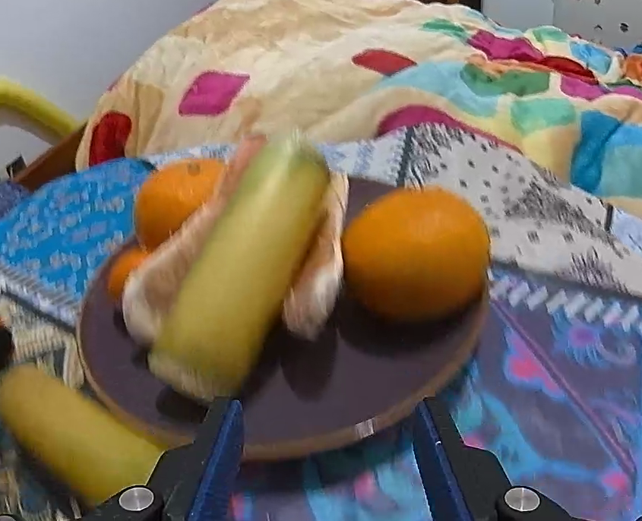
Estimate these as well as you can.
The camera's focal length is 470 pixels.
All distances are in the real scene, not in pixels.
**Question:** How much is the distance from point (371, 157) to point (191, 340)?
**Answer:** 12.0 inches.

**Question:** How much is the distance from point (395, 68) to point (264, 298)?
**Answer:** 19.9 inches.

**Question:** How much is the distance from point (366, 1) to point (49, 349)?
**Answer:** 35.1 inches.

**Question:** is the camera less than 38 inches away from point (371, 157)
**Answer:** Yes.

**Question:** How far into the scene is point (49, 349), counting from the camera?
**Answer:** 8.7 inches.

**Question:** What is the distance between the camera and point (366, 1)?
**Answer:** 33.7 inches.

